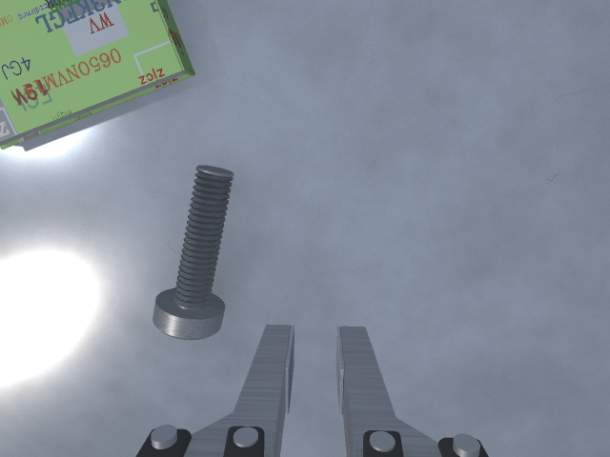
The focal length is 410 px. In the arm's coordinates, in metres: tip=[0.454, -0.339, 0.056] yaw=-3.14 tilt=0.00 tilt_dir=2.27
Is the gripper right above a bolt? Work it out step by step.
Bolt: at (197, 263)
Going straight down, the gripper lands at: (316, 241)
Offset right in the picture ≈ -0.062 m
Offset up in the picture ≈ -0.005 m
Picture right, in the arm's axes = (cos(yaw), sin(yaw)) = (cos(-3.14), sin(-3.14)) = (-1.000, -0.002)
Picture up, in the arm's axes = (-sin(yaw), cos(yaw)) = (0.002, -1.000)
Move = offset right × picture right + offset up × picture up = -0.062 × (-1.000, -0.002) + (-0.005) × (0.002, -1.000) = (0.062, 0.005) m
Target = tip + move = (0.454, -0.339) + (0.062, 0.005) = (0.516, -0.334) m
Distance to move = √(0.062² + 0.005²) = 0.062 m
Lined up (within 0.02 m)? 0.062 ≥ 0.02, so no
